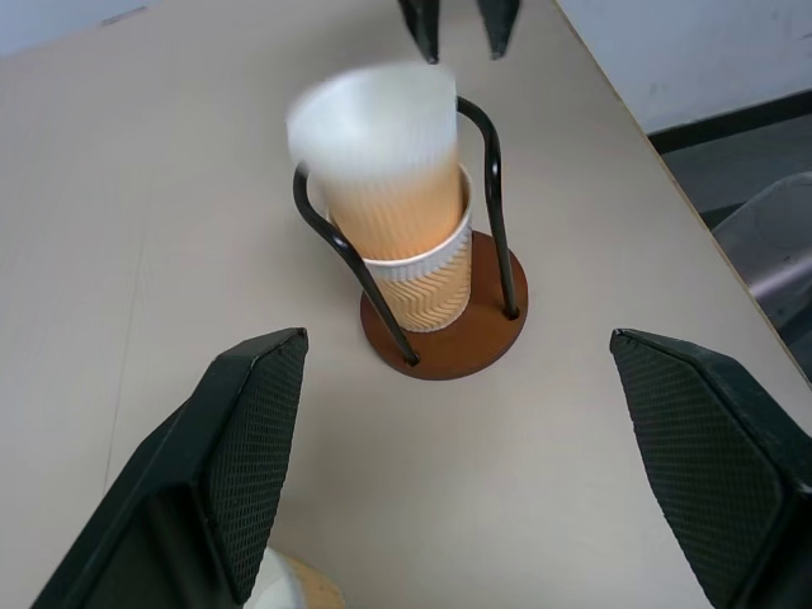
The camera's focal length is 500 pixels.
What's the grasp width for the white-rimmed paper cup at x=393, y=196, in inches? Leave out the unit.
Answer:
2.4
